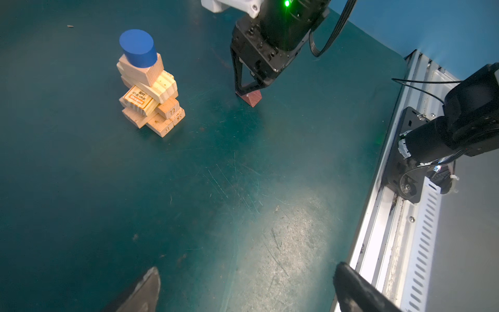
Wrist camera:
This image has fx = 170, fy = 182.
Compute the left/right, up/down and forward/back components of the move to the wood block tower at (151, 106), in the hand frame. Report lengths in cm. Use a full sentence.
Getting the fingertips onto the wood block tower requires moving 11.0 cm to the left, 6.0 cm up and 15.9 cm forward.
